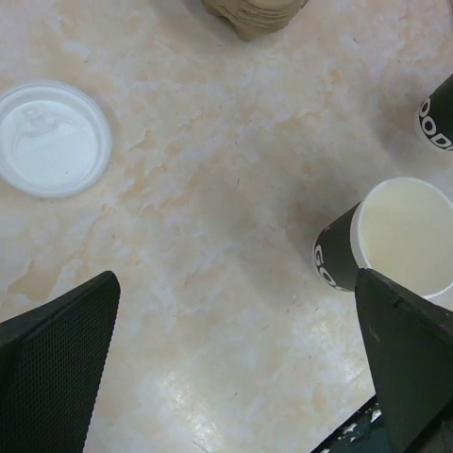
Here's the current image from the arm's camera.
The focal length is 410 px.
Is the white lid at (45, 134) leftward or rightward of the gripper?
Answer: Confirmed: left.
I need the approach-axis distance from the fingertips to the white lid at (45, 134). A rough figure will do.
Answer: 19cm or so.
